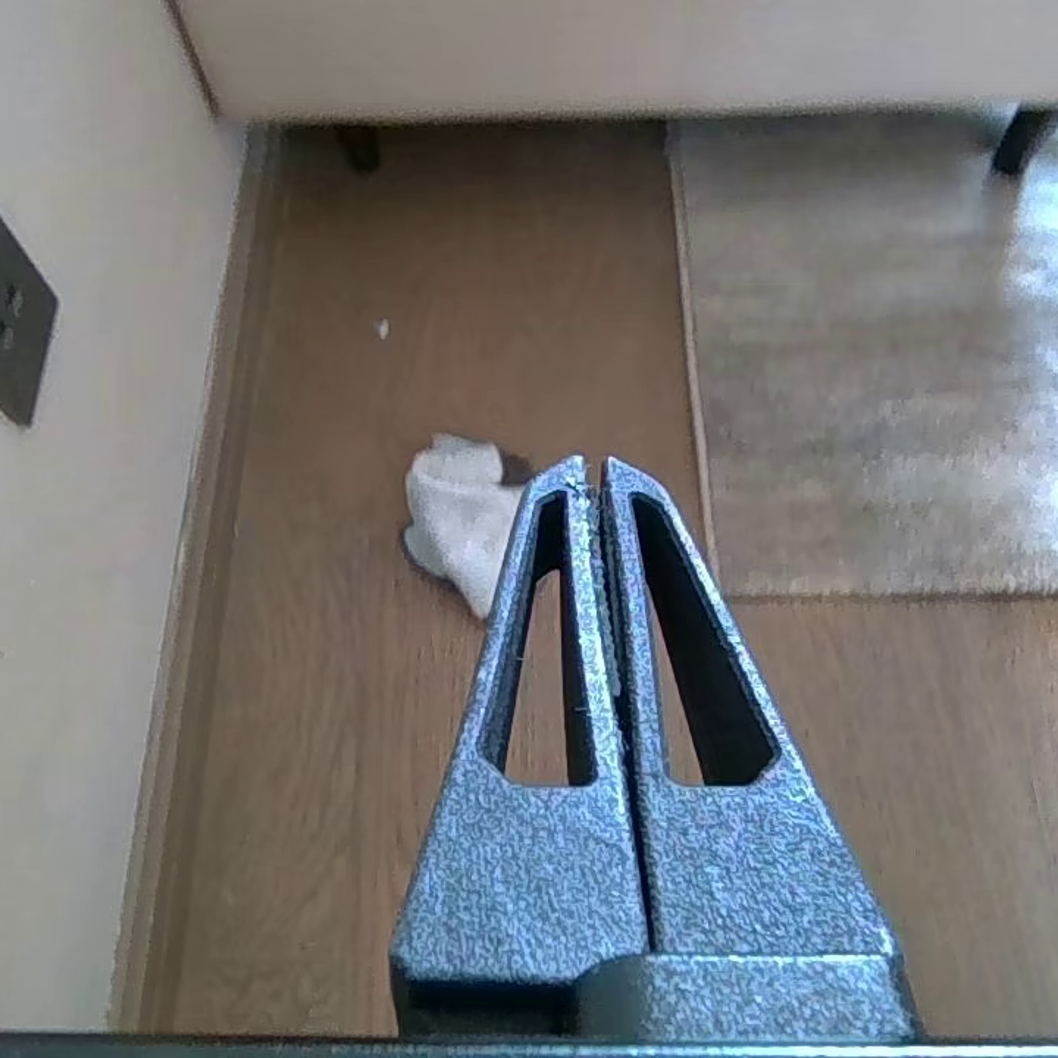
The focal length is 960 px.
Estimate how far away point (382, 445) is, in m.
0.848
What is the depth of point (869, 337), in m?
0.870
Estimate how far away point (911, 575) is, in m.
0.776
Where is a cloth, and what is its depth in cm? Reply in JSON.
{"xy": [457, 522], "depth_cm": 75.0}
